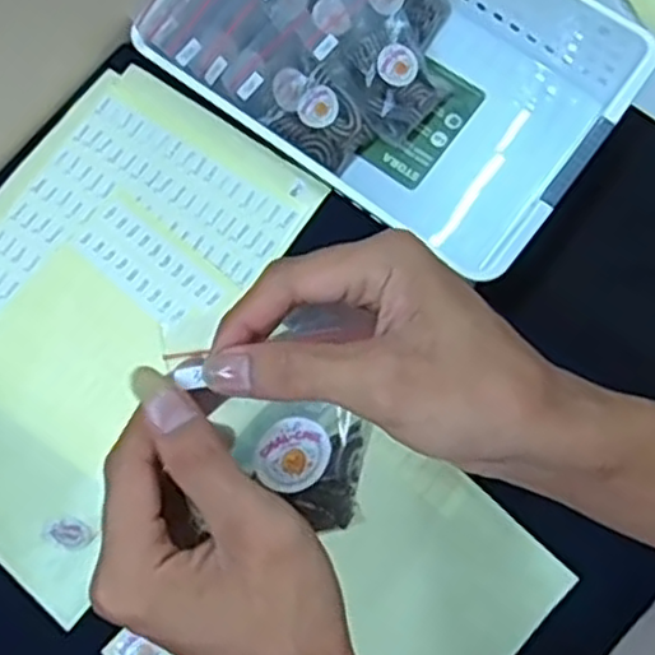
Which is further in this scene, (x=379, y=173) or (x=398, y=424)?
(x=379, y=173)

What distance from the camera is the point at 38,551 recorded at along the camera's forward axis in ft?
1.640

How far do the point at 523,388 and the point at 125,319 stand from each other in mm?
313

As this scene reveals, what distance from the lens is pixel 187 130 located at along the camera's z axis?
0.548 m

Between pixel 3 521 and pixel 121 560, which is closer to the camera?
pixel 121 560

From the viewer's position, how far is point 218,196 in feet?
1.765

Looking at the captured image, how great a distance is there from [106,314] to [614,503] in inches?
12.99

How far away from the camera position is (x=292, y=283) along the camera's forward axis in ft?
0.963

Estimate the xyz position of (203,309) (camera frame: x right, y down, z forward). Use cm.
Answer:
(-7.6, -1.2, 51.6)

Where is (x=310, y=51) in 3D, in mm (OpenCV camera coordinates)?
(-12, -192, 574)

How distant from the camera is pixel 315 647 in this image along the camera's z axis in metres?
0.284

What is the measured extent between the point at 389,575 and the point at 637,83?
0.360 metres

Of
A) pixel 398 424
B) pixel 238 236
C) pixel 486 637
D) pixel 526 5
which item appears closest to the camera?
pixel 398 424

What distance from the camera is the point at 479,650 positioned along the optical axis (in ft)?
1.569

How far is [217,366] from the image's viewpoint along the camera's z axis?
0.959ft

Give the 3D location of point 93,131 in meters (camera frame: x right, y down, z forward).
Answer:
(-0.155, -0.130, 0.551)

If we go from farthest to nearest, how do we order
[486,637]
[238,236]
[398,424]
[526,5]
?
[526,5] → [238,236] → [486,637] → [398,424]

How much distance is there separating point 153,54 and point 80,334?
191 mm

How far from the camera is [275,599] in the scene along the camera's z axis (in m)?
0.278

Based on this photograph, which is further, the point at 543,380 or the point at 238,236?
the point at 238,236

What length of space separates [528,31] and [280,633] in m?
0.492

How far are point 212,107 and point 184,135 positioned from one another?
2.6 cm

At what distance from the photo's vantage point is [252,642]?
27.9 cm
